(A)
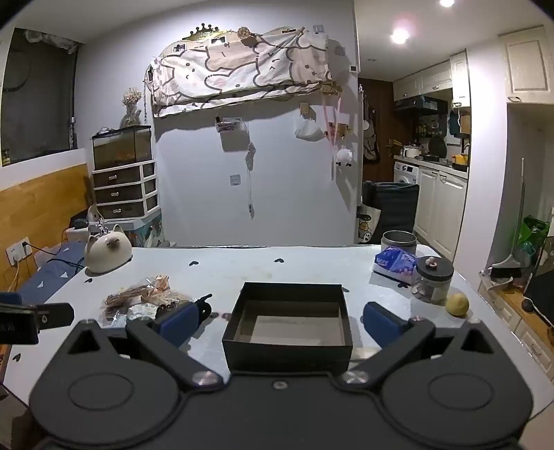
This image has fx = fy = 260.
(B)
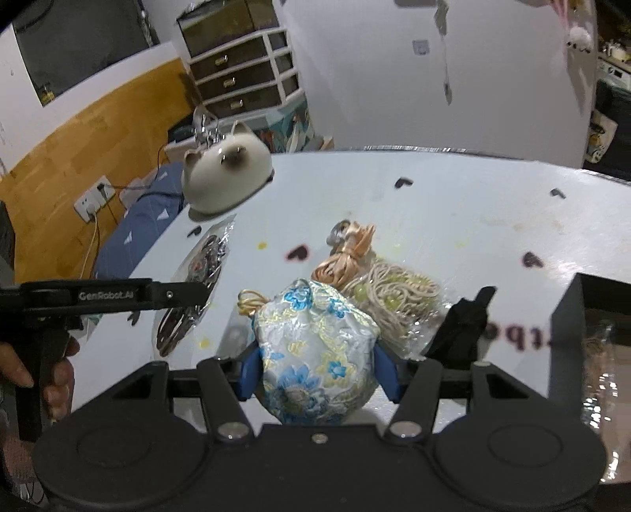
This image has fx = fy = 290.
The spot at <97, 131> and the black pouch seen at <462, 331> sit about 1.21 m from each other.
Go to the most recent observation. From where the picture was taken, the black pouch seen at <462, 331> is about 0.21 m away.
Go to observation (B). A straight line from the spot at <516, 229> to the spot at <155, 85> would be 1.35 m long.
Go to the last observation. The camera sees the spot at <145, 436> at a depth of 0.05 m.
